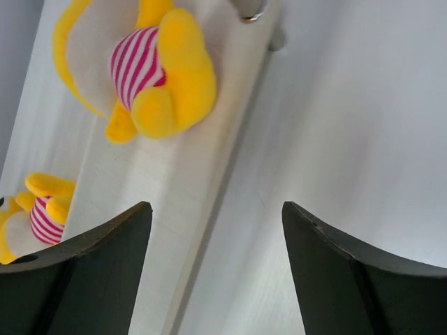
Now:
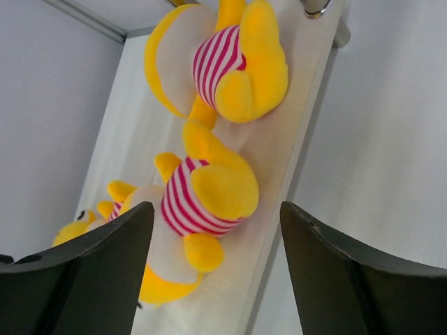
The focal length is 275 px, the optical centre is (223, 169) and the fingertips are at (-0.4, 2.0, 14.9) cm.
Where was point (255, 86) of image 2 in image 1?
[176, 104]
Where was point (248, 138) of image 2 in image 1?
[176, 147]
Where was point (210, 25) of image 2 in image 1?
[132, 16]
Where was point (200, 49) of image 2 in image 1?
[118, 50]
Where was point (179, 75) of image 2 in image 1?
[96, 73]
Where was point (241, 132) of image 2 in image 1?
[169, 140]
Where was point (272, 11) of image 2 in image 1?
[196, 22]
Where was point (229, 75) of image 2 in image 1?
[146, 91]
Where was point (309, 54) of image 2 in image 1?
[239, 63]
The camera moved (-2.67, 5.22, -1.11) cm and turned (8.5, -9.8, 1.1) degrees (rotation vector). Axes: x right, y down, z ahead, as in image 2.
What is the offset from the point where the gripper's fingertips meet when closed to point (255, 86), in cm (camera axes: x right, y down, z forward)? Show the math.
Match in image 1: (176, 104)
Lens distortion: small
With the camera's turn undone = (176, 104) rotated by (-8.5, 9.8, -1.1) degrees = (223, 147)
Parallax in y = 147 − 86 = 61 px
Pixels from centre = 147 − 169 = -22 px
Depth = (focal length × move down − pixels from centre × move ahead) ÷ parallax = (275 × 5.22 − (-22) × (-1.11)) ÷ 61 = (1435.5 − 24.42) ÷ 61 = 1411.08 ÷ 61 = 23.1 cm
Right of the camera = (x − centre x) × depth ÷ focal length = (255 − 223) × 23.1 ÷ 275 = 2.7 cm
Down from the camera = (y − centre y) × depth ÷ focal length = (86 − 169) × 23.1 ÷ 275 = -7.0 cm
Offset = (right, down, depth) − fingertips = (2.7, -7.0, 23.1) − (-0.4, 2.0, 14.9) = (3.1, -9.0, 8.2) cm
Between the fingers? no
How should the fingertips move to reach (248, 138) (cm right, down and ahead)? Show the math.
Match in image 1: (176, 147)
Lens distortion: small
With the camera's turn undone = (176, 147) rotated by (-8.5, 9.8, -1.1) degrees = (224, 188)
Parallax in y = 188 − 138 = 50 px
Pixels from centre = 188 − 169 = 19 px
Depth = (focal length × move down − pixels from centre × move ahead) ÷ parallax = (275 × 5.22 − 19 × (-1.11)) ÷ 50 = (1435.5 − (-21.09)) ÷ 50 = 1456.59 ÷ 50 = 29.1 cm
Right of the camera = (x − centre x) × depth ÷ focal length = (248 − 223) × 29.1 ÷ 275 = 2.6 cm
Down from the camera = (y − centre y) × depth ÷ focal length = (138 − 169) × 29.1 ÷ 275 = -3.3 cm
Offset = (right, down, depth) − fingertips = (2.6, -3.3, 29.1) − (-0.4, 2.0, 14.9) = (3.0, -5.3, 14.2) cm
Between the fingers? no
